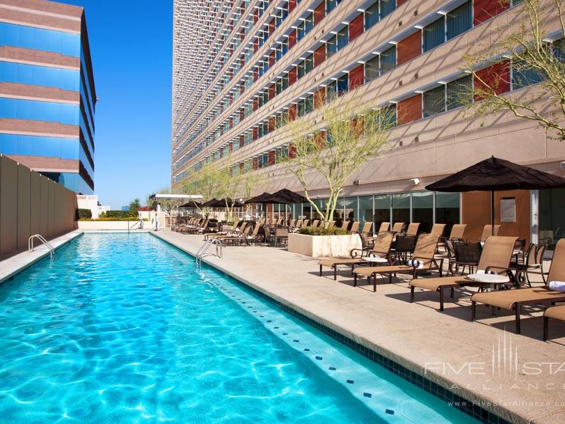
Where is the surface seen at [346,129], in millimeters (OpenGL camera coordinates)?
(2431, 3144, -15886)

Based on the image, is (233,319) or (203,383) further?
(233,319)

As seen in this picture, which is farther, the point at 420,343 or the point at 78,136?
the point at 78,136

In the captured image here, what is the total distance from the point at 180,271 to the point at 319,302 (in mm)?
6896

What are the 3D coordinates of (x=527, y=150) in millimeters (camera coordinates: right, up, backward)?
(8313, 2082, -14474)

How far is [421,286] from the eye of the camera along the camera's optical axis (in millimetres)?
6692

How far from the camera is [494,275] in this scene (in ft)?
22.8

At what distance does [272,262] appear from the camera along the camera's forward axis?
12937 mm

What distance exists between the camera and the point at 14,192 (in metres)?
16.0

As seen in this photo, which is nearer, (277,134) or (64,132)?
(277,134)

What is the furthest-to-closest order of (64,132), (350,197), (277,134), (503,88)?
(64,132)
(277,134)
(350,197)
(503,88)

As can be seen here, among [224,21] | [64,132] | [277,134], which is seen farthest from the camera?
[224,21]

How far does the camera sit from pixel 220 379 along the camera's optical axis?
486 cm

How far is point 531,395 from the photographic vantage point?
3467mm

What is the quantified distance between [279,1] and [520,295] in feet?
110

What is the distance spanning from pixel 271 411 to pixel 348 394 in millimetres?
857

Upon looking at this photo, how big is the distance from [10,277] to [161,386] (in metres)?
7.89

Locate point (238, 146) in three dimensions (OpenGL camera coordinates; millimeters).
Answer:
(-4846, 7116, -45031)

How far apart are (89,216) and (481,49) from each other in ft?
127

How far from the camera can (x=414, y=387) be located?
4.21 meters

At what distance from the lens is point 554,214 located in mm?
14075

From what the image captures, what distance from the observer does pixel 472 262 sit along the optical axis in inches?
329

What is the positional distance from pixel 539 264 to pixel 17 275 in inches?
498
